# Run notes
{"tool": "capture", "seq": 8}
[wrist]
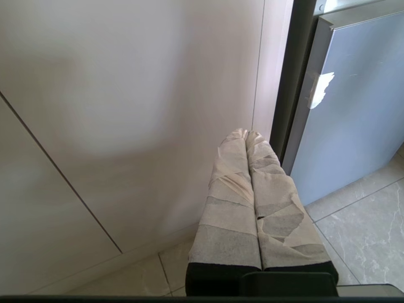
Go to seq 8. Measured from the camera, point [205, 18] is 436 millimetres away.
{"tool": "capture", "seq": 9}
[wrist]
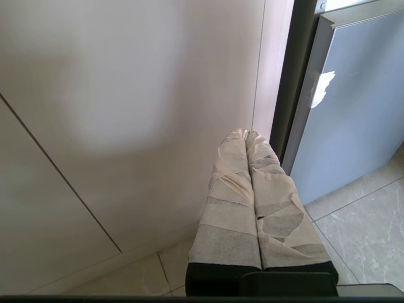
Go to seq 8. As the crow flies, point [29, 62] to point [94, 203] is 334 millimetres.
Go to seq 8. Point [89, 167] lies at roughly 529 millimetres from the camera.
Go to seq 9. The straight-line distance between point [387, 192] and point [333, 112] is 693 millimetres.
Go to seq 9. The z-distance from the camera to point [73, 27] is 357 millimetres.
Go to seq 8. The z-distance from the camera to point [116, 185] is 603 millimetres.
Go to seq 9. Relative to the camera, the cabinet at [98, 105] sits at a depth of 449 millimetres.
